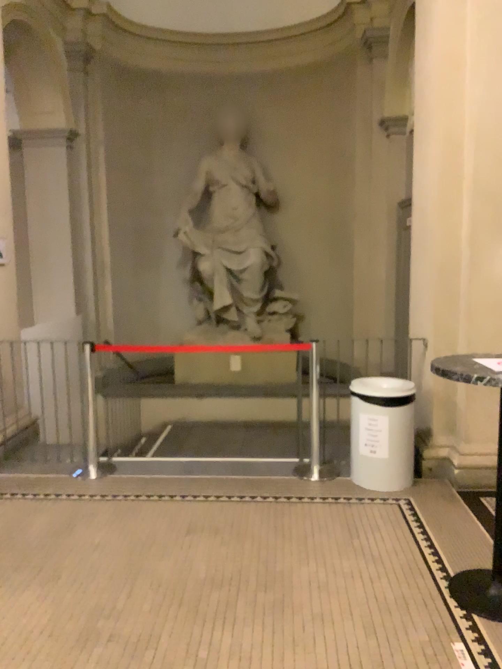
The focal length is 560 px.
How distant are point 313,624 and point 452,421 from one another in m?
2.13

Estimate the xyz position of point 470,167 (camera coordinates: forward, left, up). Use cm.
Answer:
(378, -148, 108)

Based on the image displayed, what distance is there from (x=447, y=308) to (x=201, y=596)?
260 cm

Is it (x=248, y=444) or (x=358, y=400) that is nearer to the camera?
(x=358, y=400)

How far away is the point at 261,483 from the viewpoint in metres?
3.99

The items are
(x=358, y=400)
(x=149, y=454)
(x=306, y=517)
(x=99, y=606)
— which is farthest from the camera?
(x=149, y=454)

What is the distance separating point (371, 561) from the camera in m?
2.96

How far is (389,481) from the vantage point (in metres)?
3.87

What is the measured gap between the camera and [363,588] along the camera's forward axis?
2.73 m

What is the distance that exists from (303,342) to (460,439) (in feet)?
4.34

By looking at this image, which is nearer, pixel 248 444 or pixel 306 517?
pixel 306 517

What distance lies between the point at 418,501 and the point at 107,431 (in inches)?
104

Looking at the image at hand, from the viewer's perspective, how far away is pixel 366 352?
14.5 feet

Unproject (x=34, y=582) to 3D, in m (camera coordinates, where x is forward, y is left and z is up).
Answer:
(2.80, 1.08, -1.27)

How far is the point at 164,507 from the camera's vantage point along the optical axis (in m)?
3.67

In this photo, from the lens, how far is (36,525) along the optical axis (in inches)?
134

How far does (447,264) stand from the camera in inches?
159

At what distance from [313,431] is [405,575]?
142 cm

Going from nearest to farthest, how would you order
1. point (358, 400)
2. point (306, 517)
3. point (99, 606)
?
point (99, 606)
point (306, 517)
point (358, 400)

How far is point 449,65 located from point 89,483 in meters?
3.87

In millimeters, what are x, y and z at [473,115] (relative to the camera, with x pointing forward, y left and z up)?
(3723, -1478, 1405)

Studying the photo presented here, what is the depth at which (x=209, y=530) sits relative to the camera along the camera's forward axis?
3.33 meters

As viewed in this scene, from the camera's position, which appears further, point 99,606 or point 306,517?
point 306,517
